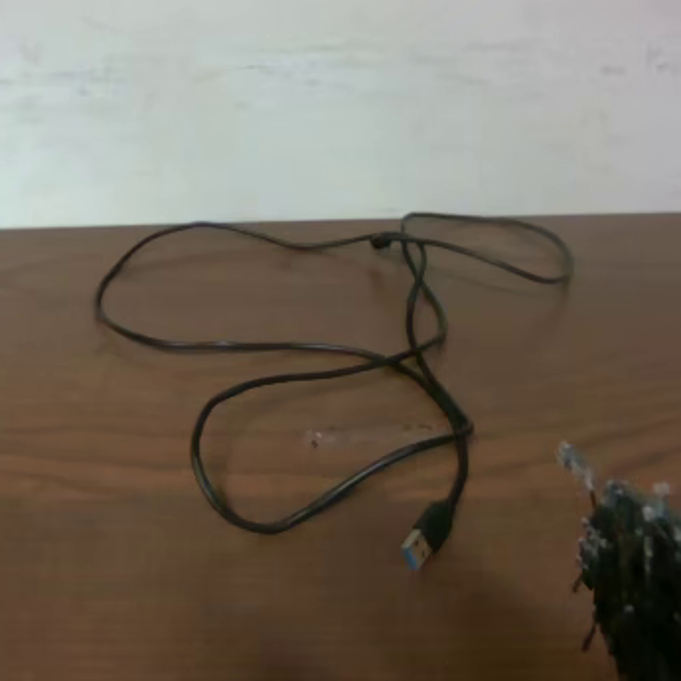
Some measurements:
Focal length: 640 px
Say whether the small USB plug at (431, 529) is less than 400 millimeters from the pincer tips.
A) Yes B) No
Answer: A
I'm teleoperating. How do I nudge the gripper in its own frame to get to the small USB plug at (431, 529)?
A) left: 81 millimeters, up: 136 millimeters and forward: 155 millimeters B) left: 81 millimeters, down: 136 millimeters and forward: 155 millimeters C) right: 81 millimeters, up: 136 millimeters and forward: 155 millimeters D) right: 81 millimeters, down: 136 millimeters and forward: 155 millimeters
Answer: D
